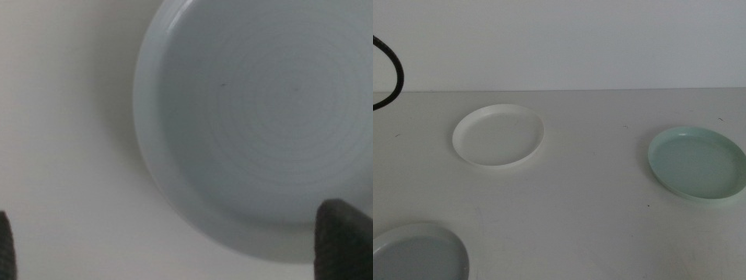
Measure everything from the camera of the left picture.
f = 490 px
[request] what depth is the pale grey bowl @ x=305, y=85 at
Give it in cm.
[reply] I'd estimate 27.5 cm.
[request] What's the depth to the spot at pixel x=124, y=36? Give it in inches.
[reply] Roughly 10.7 in from the viewpoint.
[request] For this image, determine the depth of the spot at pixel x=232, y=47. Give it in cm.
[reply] Roughly 27.0 cm.
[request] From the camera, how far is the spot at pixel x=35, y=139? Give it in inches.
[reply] It's about 10.9 in away.
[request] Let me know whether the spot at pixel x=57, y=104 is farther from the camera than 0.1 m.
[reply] yes
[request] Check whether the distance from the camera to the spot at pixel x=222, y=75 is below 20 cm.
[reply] no
